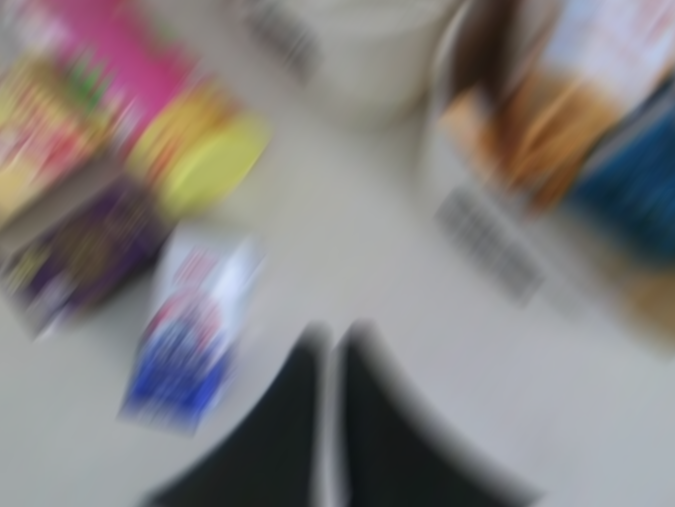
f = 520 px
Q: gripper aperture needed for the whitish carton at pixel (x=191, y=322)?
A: around 1.9 in
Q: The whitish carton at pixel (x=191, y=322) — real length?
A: around 3.8 in
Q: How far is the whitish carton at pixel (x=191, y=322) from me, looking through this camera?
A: around 11.1 in
